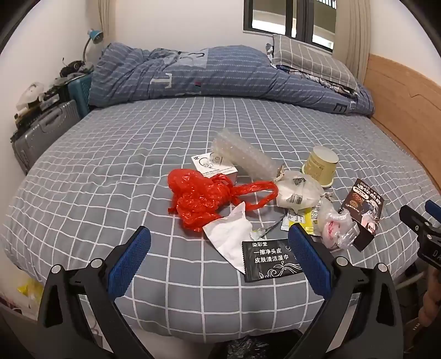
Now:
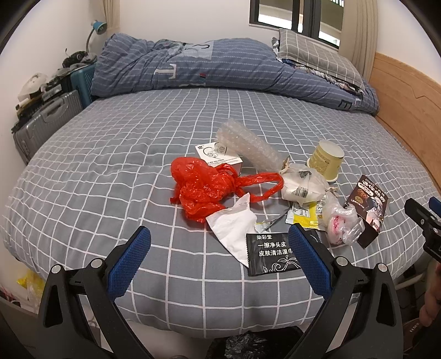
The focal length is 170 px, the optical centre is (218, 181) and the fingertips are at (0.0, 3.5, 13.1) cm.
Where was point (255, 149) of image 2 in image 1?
[249, 158]
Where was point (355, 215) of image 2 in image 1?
[349, 219]
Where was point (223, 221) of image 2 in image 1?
[219, 230]
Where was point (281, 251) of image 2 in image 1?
[277, 258]
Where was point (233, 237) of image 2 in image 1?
[229, 245]
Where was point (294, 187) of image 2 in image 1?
[289, 194]
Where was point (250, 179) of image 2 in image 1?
[245, 188]
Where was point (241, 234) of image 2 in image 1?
[237, 242]
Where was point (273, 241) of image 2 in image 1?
[269, 248]
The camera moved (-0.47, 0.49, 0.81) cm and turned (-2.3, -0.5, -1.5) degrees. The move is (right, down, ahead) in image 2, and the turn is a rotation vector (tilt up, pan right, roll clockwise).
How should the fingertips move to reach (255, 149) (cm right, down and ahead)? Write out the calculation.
Match in image 1: (249, 158)
Lens distortion: small
Corrected for the turn = (249, 158) rotated by (2.3, 0.5, 1.5) degrees = (251, 152)
Shift in x = 251 − 255 = -4 px, too small to triangulate
Estimated depth ≈ 29.8 cm
Right of the camera = (x − centre x) × depth ÷ focal length = (255 − 218) × 29.8 ÷ 170 = 6.5 cm
Down from the camera = (y − centre y) × depth ÷ focal length = (149 − 181) × 29.8 ÷ 170 = -5.6 cm
From the fingertips = (right, down, depth) − fingertips = (6.5, -5.6, 29.8) − (0.0, 3.5, 13.1) = (6.5, -9.1, 16.7) cm
Between the fingers? no
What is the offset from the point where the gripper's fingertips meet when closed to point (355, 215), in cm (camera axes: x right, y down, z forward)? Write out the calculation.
Match in image 1: (349, 219)
Lens distortion: too large to triangulate
Estimated depth ≈ 19.2 cm
Right of the camera ≈ 20.7 cm
Down from the camera ≈ 5.2 cm
From the fingertips = (right, down, depth) − fingertips = (20.7, 5.2, 19.2) − (0.0, 3.5, 13.1) = (20.7, 1.7, 6.1) cm
Between the fingers? no
